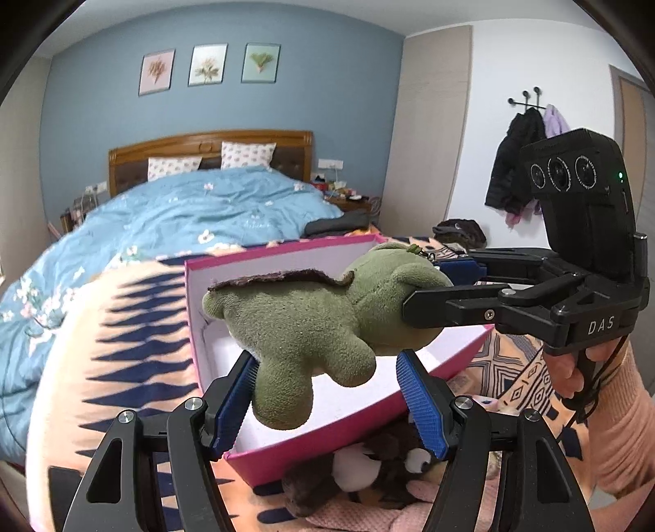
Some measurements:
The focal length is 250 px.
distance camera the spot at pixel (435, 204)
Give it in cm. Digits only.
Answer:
186.0
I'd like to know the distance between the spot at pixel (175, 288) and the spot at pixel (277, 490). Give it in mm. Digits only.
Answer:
372
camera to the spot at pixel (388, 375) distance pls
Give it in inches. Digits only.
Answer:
12.4
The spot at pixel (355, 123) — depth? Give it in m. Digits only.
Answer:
1.939
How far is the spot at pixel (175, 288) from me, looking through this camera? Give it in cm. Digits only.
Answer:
39.9
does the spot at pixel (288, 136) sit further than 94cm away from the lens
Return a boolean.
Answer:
true
